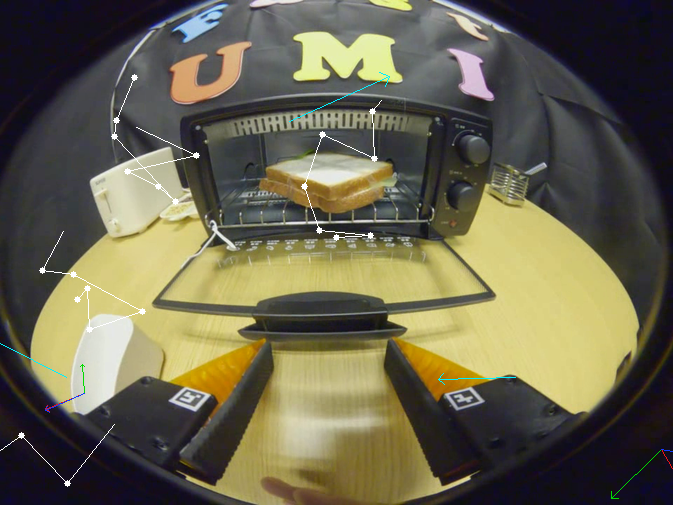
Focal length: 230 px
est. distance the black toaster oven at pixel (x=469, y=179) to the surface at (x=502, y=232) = 18.0cm
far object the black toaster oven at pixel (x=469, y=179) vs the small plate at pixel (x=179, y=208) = The small plate
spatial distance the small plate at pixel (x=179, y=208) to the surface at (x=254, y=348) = 38.5cm
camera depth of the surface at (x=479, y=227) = 32.2cm
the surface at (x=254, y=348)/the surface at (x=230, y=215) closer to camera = The surface at (x=254, y=348)
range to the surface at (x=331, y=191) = 22.1cm
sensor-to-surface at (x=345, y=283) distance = 22.4cm
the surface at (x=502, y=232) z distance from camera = 31.3cm
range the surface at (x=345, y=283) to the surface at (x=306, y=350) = 9.0cm
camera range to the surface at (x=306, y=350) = 15.6cm
